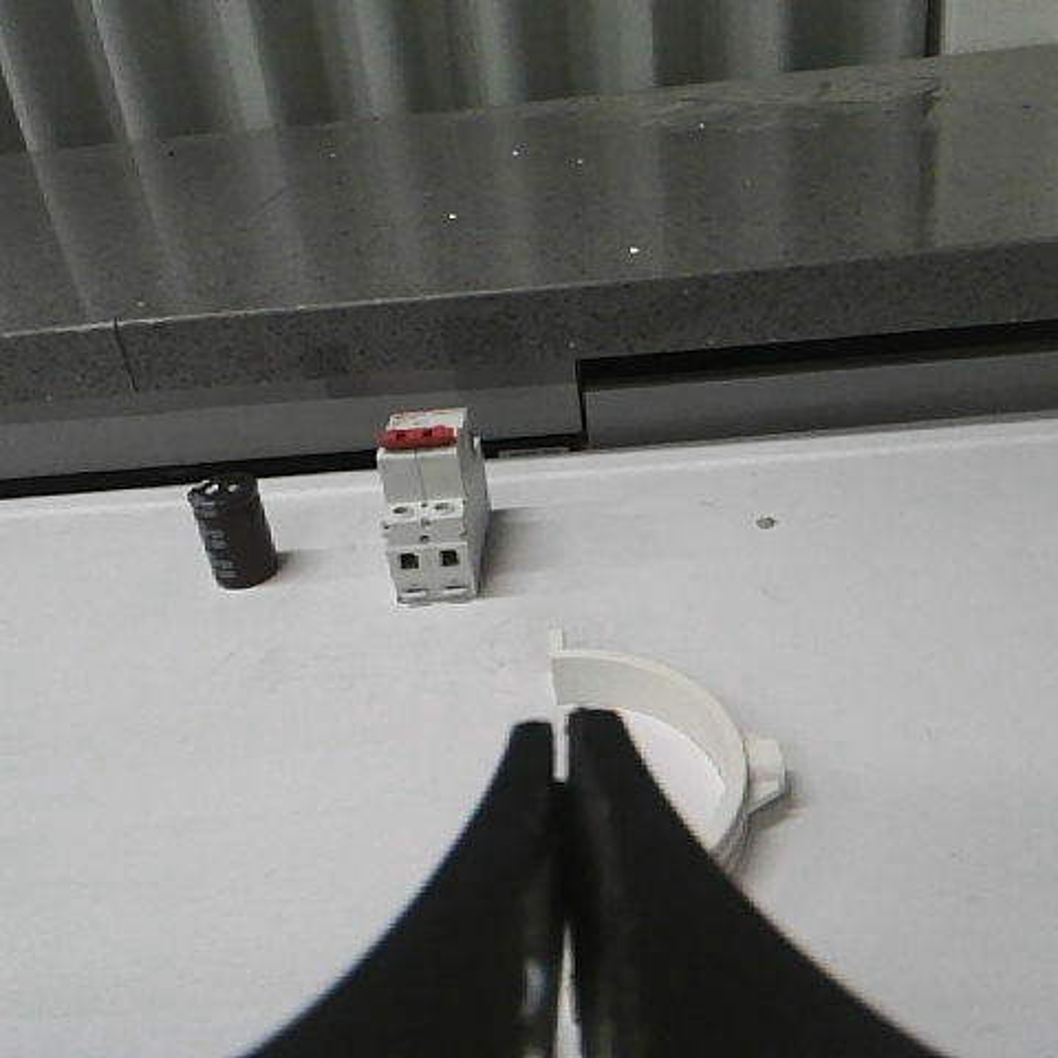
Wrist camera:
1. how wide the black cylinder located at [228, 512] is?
For the black cylinder located at [228, 512], the width is 2.8 cm.
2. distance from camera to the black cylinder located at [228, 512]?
Looking through the camera, the black cylinder located at [228, 512] is about 48.5 cm away.
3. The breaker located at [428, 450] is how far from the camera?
The breaker located at [428, 450] appears at a camera distance of 45.6 cm.
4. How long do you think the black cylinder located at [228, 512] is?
At its longest, the black cylinder located at [228, 512] measures roughly 5.2 cm.
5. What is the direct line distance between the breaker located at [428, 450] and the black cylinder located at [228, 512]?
The breaker located at [428, 450] and the black cylinder located at [228, 512] are 10.0 cm apart.
